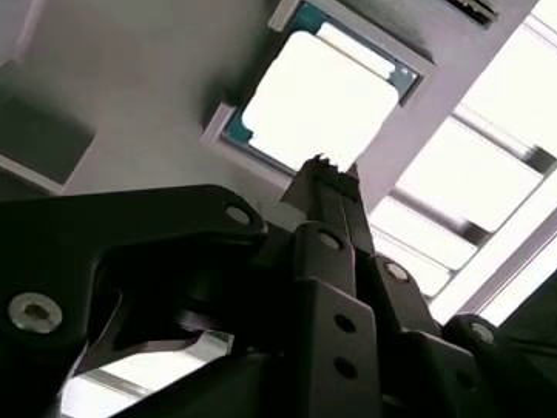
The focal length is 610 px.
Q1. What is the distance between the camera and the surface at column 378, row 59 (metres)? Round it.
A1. The depth is 0.20 metres.

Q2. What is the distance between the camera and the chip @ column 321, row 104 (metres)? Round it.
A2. The depth is 0.21 metres.

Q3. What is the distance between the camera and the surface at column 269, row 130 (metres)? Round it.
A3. The depth is 0.21 metres.

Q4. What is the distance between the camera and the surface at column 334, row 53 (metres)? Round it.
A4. The depth is 0.20 metres.

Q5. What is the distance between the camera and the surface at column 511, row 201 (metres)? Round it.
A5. The depth is 0.25 metres.

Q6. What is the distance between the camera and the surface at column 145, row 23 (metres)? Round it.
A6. The depth is 0.21 metres.

